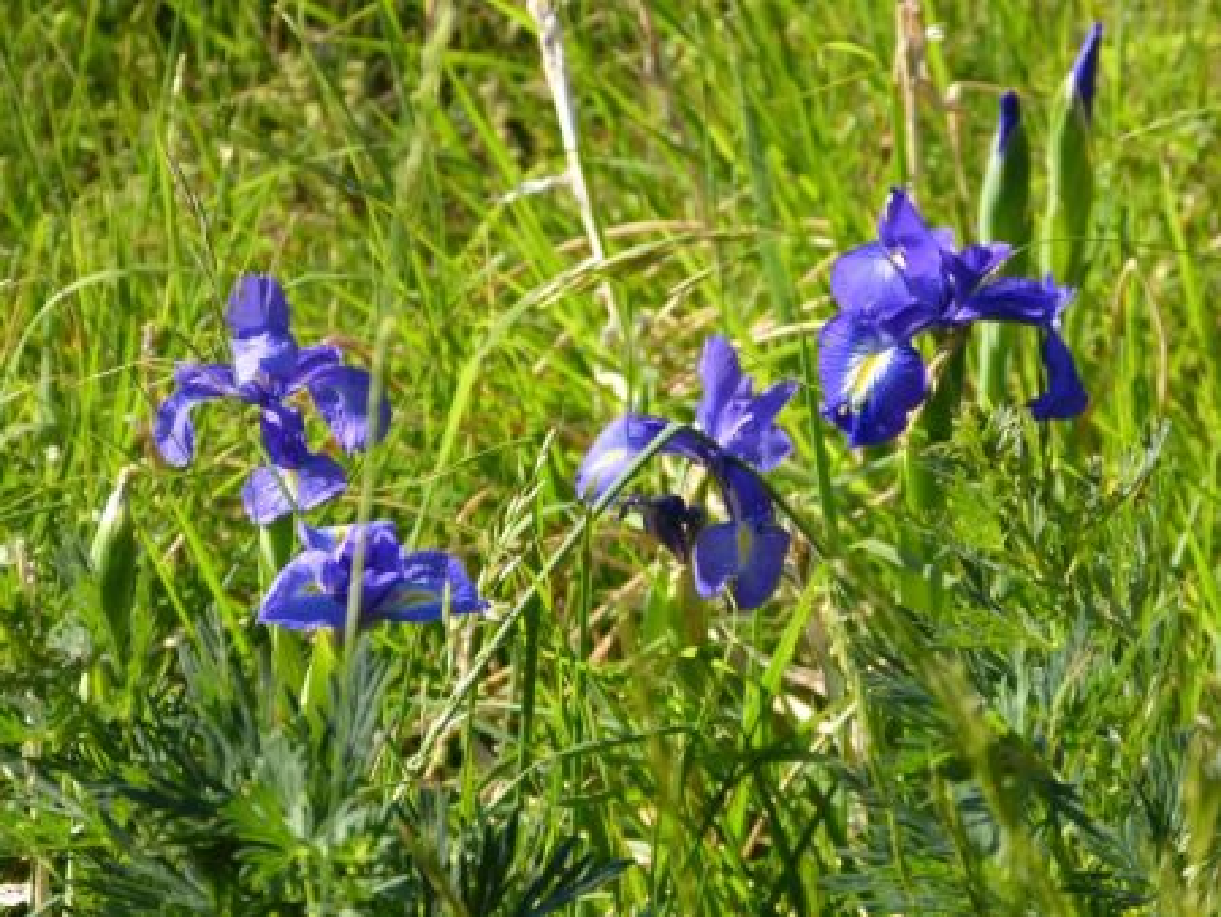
Okay, the spot at pixel (x=240, y=769) versus the iris petal at pixel (x=628, y=451): which one's closer to the camera?
spot at pixel (x=240, y=769)

distance from camera to the spot at pixel (x=571, y=695) in metres? Number only.
1.40

What depth would a depth sensor at the camera report for the spot at pixel (x=674, y=652) in metres? Number only.
1.48

Is distance camera to the spot at pixel (x=264, y=318) smaller than 2.9 m? Answer yes or no.
Yes

I'm wondering how far the iris petal at pixel (x=628, y=451) is from the spot at pixel (x=571, y=695). Give it in metres. Number only.
0.11

Could you work out the distance between the spot at pixel (x=674, y=652) and the spot at pixel (x=240, y=769) in metres? Number only.
0.35

